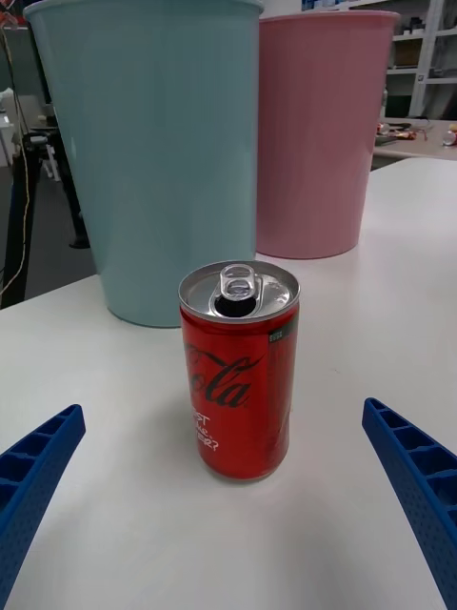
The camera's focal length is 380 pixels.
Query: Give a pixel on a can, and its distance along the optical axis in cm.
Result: 239,370, 15 centimeters
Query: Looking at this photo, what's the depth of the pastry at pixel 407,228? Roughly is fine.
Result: not in this picture
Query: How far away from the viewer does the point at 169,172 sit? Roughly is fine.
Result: 25 centimeters
